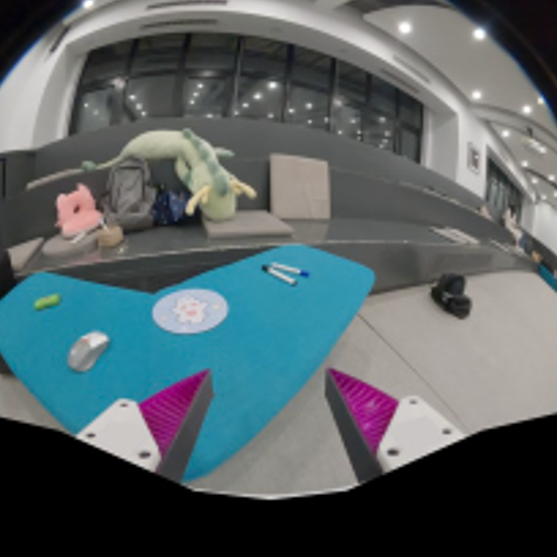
How far away does the teal mat located at (129,361) sit from the point where this was shot? Round it. Reply in plain English. -> Depth: 40 cm.
Check whether the distance from the camera to the spot at (260,83) is below 600 cm. Return a boolean. -> True
From this vantage point, how far off is the spot at (342,449)? Round it. Reply in plain English. -> Looks like 64 cm.
If you stretched a string from the round white disc located at (189,312) straight to the teal mat located at (129,361), how long would it be? Round it. Reply in plain English. -> approx 21 cm
